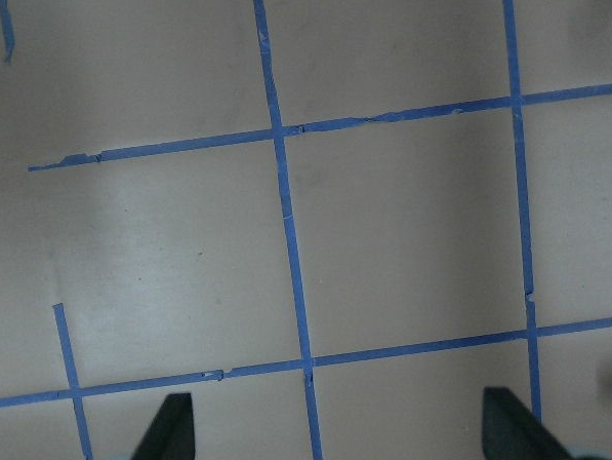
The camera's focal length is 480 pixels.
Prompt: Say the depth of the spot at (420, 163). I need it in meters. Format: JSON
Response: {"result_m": 0.479}

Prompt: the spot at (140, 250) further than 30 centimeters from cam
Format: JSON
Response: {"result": true}

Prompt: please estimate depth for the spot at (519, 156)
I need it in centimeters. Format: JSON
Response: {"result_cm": 48.0}

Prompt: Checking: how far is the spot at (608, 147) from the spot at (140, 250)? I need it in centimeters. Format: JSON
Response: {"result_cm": 48.3}

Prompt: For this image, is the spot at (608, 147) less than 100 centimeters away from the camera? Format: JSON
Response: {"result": true}

